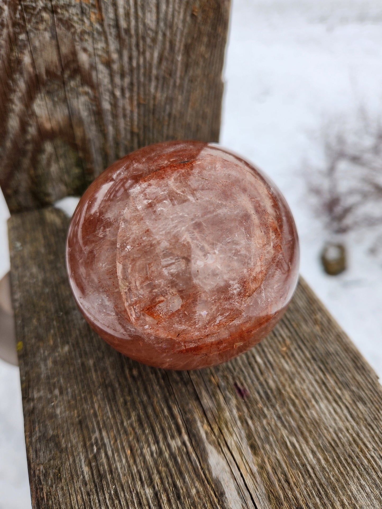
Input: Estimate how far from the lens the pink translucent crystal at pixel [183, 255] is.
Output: around 15.2 cm
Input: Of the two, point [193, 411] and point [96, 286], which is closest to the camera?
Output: point [96, 286]
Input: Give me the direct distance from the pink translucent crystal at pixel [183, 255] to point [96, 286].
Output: around 3.2 cm
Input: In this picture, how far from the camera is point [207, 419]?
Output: around 18.7 cm
